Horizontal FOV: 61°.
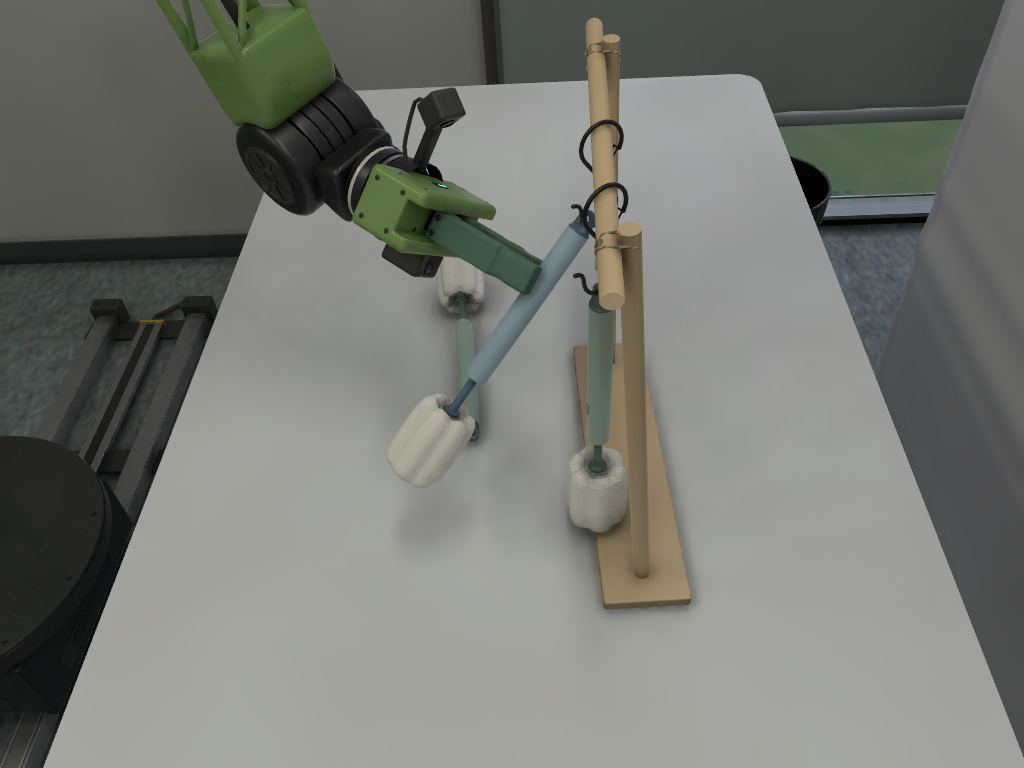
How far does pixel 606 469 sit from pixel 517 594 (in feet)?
0.415

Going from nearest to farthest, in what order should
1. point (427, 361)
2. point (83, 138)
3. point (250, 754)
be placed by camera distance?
1. point (250, 754)
2. point (427, 361)
3. point (83, 138)

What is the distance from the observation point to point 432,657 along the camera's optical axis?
0.674 metres

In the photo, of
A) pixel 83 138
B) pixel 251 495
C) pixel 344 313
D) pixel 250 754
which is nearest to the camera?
pixel 250 754

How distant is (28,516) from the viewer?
141.0 centimetres

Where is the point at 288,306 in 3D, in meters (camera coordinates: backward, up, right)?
(-0.982, 0.088, -0.254)

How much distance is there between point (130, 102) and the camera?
2.002m

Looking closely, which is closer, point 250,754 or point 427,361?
point 250,754

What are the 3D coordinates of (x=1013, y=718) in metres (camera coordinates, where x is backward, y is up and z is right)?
(-1.099, -0.426, 0.639)

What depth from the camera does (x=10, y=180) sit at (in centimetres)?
215.9

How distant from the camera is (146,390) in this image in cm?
197.3

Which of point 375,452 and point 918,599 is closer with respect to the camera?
point 918,599

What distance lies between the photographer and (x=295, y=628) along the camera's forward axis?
0.698 metres

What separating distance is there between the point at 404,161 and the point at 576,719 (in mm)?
436

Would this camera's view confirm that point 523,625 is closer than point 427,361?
Yes

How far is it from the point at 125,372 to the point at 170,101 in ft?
2.085

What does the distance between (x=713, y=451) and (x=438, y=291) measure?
0.343m

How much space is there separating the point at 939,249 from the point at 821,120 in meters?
0.790

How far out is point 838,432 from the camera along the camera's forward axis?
2.656 feet

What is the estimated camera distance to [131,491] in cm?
172.0

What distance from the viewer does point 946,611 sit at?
2.223 ft

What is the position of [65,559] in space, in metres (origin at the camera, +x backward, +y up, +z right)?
(-1.348, -0.274, -0.697)

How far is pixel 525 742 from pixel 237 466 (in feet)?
1.248
